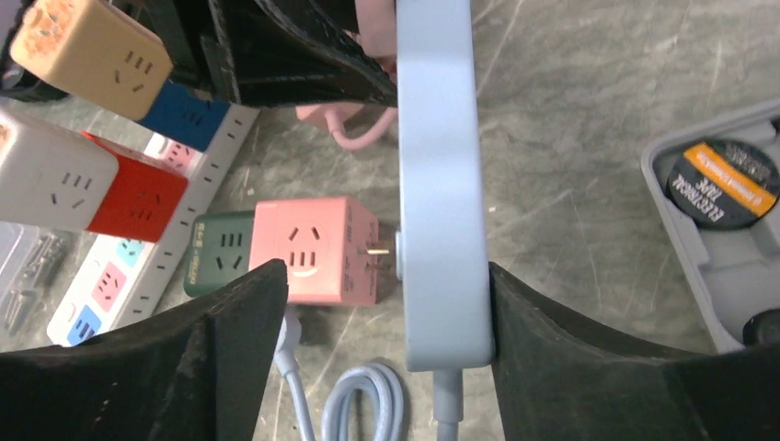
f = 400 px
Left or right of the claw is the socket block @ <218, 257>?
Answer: Left.
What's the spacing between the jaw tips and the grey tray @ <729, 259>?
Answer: 6.6 inches.
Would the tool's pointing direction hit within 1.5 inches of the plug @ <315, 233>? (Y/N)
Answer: N.
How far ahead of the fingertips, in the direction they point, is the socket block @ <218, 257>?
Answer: 2.4 inches.
